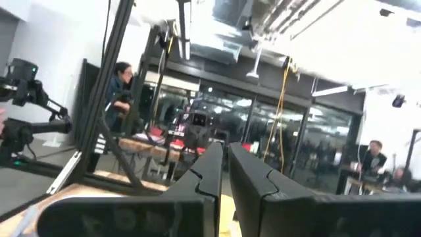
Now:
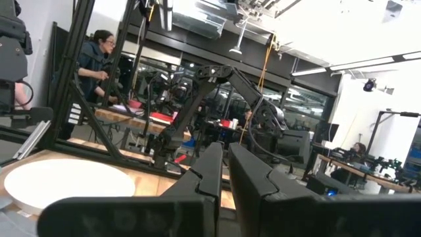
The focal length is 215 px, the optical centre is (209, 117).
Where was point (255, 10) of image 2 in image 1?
[270, 35]
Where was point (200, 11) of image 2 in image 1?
[216, 40]
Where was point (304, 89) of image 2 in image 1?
[326, 109]
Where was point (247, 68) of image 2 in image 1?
[265, 91]
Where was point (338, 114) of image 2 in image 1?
[366, 133]
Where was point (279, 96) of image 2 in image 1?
[301, 117]
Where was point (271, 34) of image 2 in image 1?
[287, 57]
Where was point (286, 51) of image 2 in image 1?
[304, 71]
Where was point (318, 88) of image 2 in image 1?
[341, 107]
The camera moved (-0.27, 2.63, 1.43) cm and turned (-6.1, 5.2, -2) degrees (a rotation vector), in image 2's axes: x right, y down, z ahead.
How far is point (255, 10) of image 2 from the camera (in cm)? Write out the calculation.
Same point in image 1: (270, 35)
Lens distortion: small
Corrected for the turn = (270, 35) rotated by (6.1, -5.2, 2) degrees = (255, 12)
Parallax in y = 12 − 10 = 2 px, too small to triangulate
Depth by eye ≈ 342.5 cm
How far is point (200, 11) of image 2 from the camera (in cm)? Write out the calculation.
Same point in image 1: (216, 40)
Lens distortion: small
Corrected for the turn = (216, 40) rotated by (6.1, -5.2, 2) degrees = (200, 13)
Parallax in y = 13 − 11 = 2 px, too small to triangulate
Depth by eye ≈ 367.7 cm
